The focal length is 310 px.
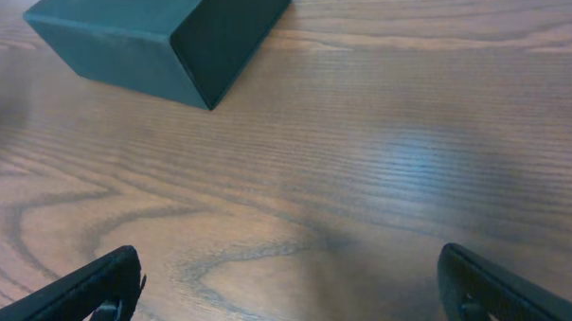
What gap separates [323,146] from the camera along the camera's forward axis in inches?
9.31

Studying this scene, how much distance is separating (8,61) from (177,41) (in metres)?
0.376

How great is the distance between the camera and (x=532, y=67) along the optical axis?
0.763ft

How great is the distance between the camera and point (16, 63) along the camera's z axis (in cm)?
42.0

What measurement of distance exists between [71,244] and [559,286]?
31.9 cm

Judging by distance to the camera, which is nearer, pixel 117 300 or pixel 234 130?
pixel 117 300

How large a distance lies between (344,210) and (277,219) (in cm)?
4.5

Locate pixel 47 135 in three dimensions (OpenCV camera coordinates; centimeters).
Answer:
(-25.1, -2.6, 31.9)

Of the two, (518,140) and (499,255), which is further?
(518,140)

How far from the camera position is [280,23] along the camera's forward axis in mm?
335

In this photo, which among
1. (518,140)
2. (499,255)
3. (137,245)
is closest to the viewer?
(499,255)

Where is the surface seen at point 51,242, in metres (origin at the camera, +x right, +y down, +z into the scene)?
(-0.188, 0.066, 0.244)

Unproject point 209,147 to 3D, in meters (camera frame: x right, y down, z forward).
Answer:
(-0.065, -0.011, 0.261)

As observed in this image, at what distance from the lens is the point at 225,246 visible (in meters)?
0.209

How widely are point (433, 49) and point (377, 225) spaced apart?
0.169 metres

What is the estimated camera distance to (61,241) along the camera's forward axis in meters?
0.242

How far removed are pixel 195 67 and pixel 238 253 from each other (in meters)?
0.152

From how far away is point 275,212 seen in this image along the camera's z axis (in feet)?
0.707

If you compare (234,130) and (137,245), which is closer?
(137,245)

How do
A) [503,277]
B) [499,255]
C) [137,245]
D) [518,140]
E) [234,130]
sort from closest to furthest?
[503,277] < [499,255] < [518,140] < [137,245] < [234,130]

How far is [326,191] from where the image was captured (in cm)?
21.6

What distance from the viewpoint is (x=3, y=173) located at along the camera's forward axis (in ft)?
0.993

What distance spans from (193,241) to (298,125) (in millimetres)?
120
